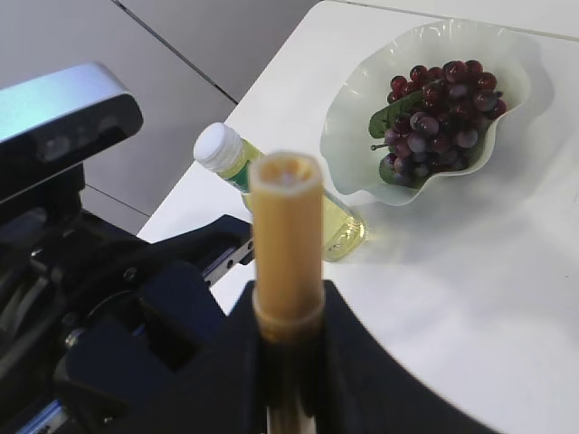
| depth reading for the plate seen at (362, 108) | 54.8 cm |
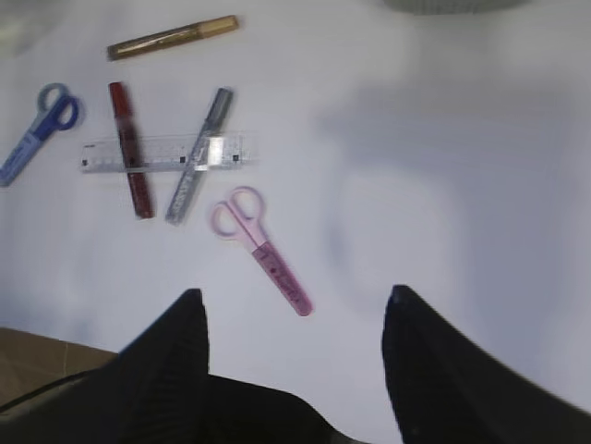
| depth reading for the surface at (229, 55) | 40.3 cm |
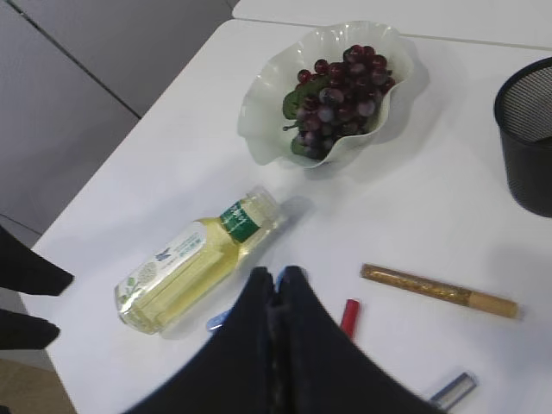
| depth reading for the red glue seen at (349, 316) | 38.7 cm |
